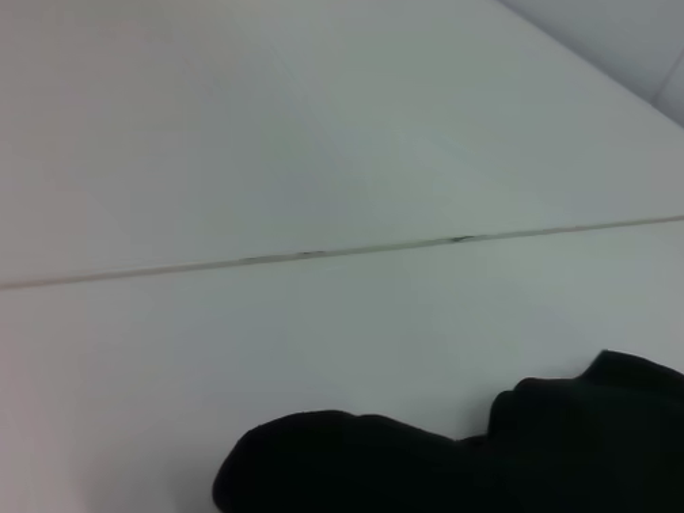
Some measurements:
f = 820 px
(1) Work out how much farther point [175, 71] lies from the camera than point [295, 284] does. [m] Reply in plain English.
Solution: About 0.135 m.
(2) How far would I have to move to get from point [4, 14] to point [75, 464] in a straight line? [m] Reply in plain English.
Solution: Somewhere around 0.324 m.
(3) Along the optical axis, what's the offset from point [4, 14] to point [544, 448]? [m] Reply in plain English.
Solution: -0.167 m.
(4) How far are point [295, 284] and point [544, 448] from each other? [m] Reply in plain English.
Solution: Estimated: 0.126 m.
